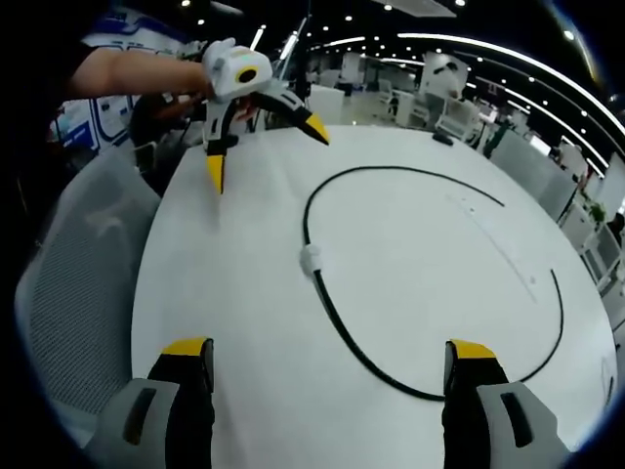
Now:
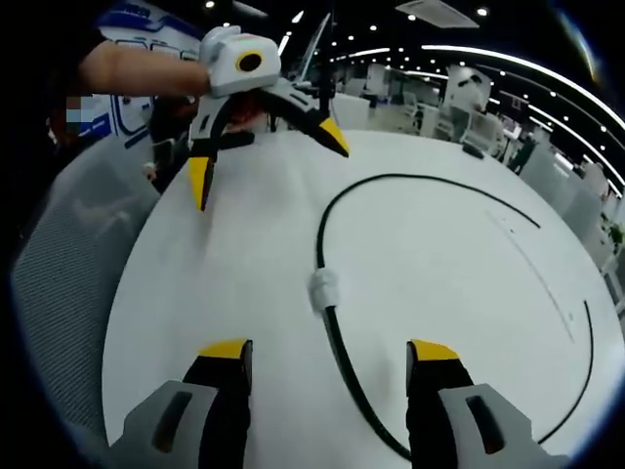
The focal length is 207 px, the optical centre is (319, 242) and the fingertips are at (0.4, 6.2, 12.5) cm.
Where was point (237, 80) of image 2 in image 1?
[237, 89]
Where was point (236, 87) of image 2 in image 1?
[237, 94]
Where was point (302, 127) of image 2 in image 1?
[292, 122]
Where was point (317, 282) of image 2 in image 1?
[305, 255]
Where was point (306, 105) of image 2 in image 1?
[294, 103]
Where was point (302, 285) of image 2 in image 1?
[293, 260]
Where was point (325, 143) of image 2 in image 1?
[311, 134]
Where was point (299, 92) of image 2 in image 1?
[289, 92]
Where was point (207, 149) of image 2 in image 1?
[219, 148]
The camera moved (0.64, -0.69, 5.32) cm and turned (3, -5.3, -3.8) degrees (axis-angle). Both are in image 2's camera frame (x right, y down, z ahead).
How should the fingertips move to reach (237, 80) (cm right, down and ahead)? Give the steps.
Match in image 1: (237, 89)
Lens distortion: too large to triangulate
Depth ≈ 15.2 cm
Right of the camera ≈ -8.4 cm
Down from the camera ≈ -16.6 cm
From the fingertips = (right, down, depth) - fingertips = (-8.4, -16.6, 15.2) - (0.4, 6.2, 12.5) = (-8.8, -22.8, 2.7) cm
If I closed now, would that point be between the fingertips? no
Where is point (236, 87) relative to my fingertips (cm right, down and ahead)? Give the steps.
Match in image 1: (237, 94)
Lens distortion: too large to triangulate
Depth ≈ 16.1 cm
Right of the camera ≈ -8.8 cm
Down from the camera ≈ -16.4 cm
From the fingertips = (right, down, depth) - fingertips = (-8.8, -16.4, 16.1) - (0.4, 6.2, 12.5) = (-9.2, -22.6, 3.6) cm
If I closed now, would that point be between the fingertips? no
